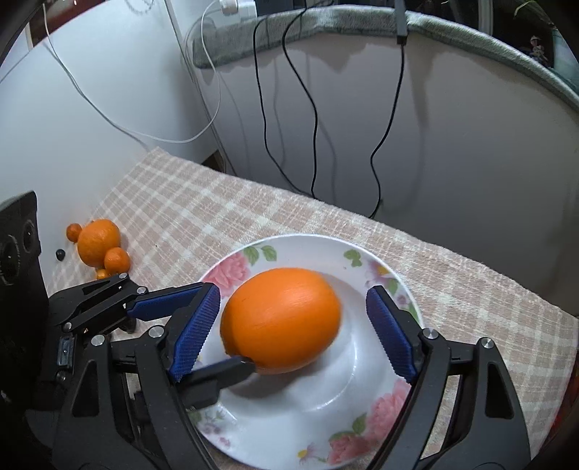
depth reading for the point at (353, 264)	158 mm.
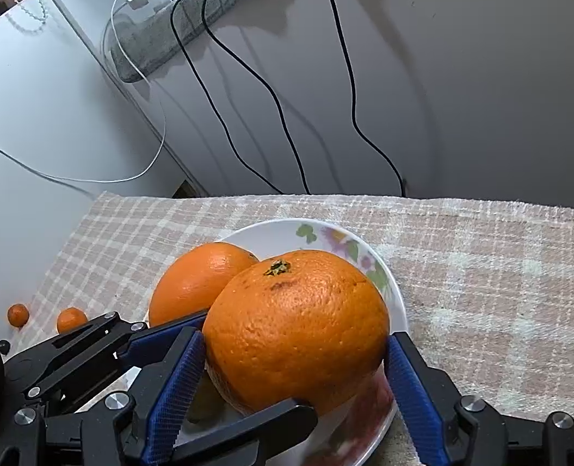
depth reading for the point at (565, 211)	161 mm.
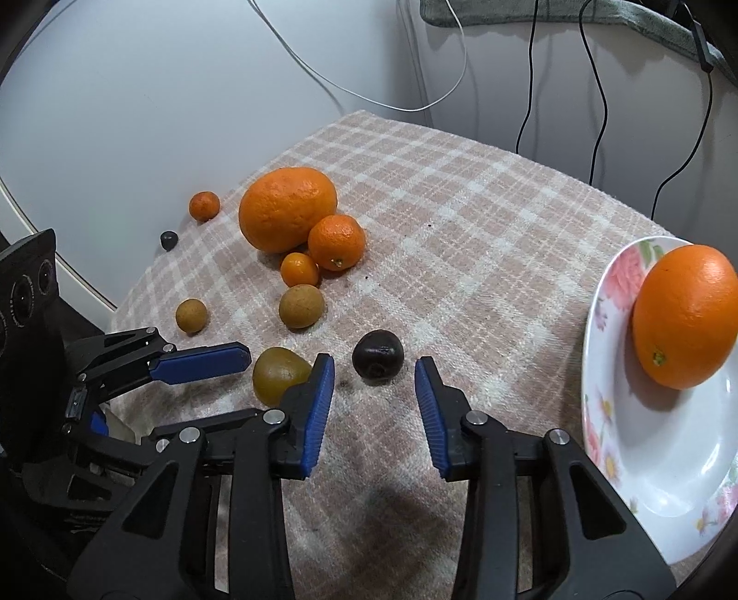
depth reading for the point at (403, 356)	143 mm.
